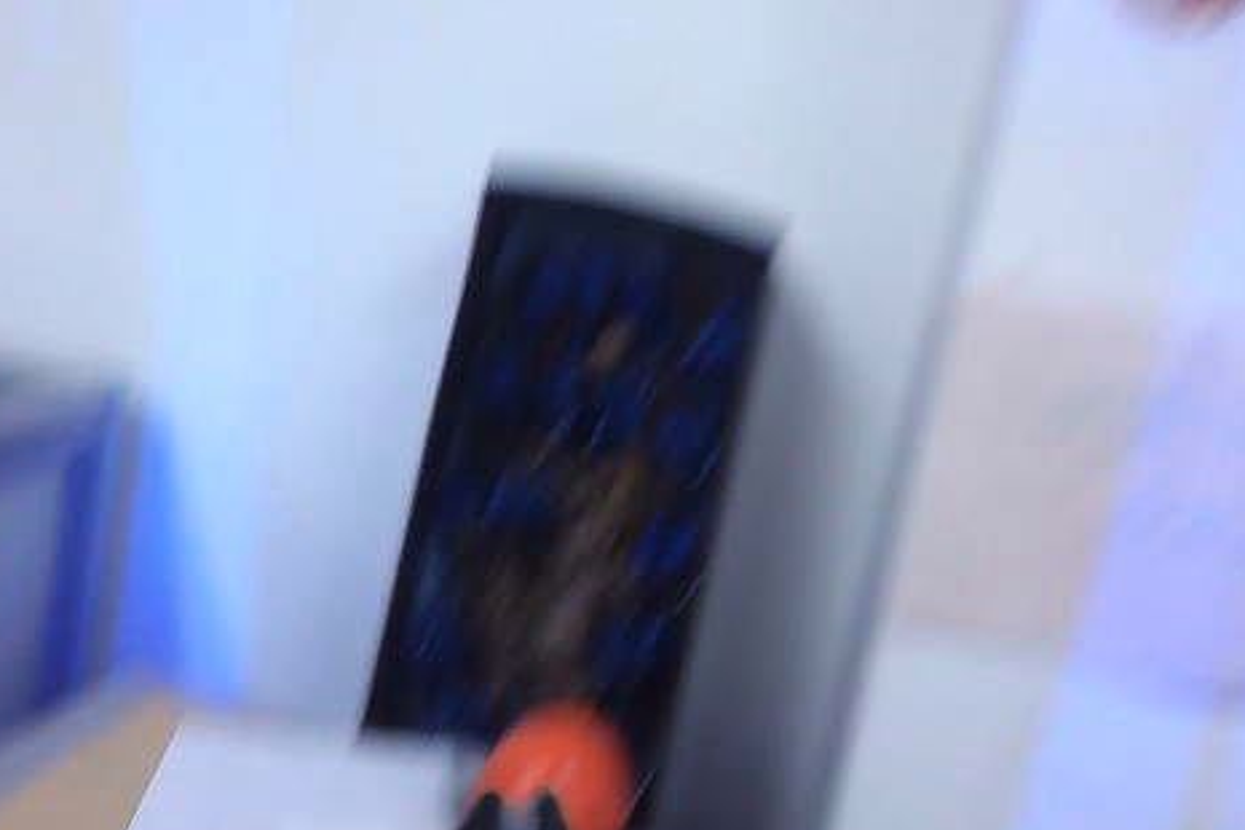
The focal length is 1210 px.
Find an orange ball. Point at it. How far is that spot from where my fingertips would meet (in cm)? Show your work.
Where the fingertips would meet: at (514, 809), depth ≈ 9.6 cm
Orange ball: at (563, 753), depth ≈ 59.7 cm
Ahead = object depth - fingertip depth = 59.7 - 9.6 = 50.1 cm
Right of the fingertips ≈ -2.3 cm
Down from the fingertips ≈ 16.8 cm
Total distance = √(ahead² + right² + down²) = √(50.1² + (-2.3)² + 16.8²) = 52.9 cm
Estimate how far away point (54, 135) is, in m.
1.01
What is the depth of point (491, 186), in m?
0.89
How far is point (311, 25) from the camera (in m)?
0.96
